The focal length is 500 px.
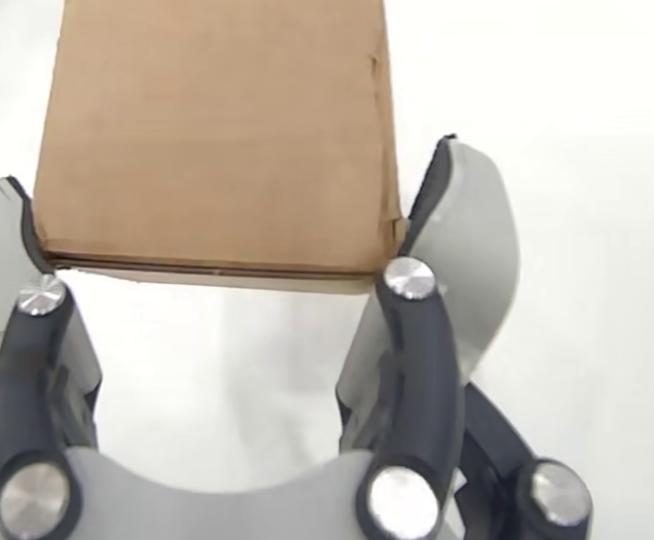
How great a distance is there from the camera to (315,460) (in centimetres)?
23.1

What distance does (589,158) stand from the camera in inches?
9.07

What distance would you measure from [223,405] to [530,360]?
137 mm

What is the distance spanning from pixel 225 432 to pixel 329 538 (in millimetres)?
190

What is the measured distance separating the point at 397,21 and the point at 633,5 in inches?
4.62

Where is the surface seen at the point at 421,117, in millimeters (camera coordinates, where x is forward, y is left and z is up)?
(254, -48, 78)

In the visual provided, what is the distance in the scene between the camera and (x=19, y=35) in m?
0.357

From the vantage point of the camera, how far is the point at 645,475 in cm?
20.3

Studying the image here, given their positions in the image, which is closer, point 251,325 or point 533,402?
point 533,402

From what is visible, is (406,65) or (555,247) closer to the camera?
(555,247)

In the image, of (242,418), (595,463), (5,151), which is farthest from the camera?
(5,151)

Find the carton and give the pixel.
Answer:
(220,110)

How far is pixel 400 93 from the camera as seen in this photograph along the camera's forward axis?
0.852 feet

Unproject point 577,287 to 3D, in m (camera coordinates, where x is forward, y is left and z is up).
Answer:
(0.221, -0.102, -0.007)

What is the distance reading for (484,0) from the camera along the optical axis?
260 millimetres

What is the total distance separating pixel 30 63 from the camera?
34.3 centimetres

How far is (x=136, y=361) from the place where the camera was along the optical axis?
0.262m

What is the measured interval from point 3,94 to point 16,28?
7.3 centimetres
